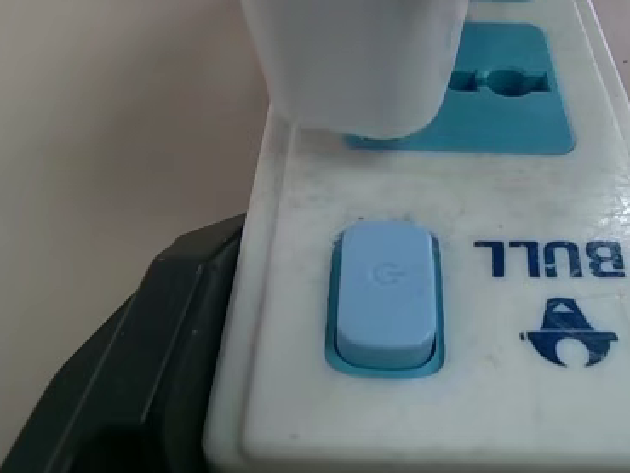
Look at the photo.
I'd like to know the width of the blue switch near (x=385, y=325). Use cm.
1.2 cm.
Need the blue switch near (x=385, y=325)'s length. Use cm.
1.8 cm.
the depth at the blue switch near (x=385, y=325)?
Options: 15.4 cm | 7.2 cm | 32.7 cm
7.2 cm
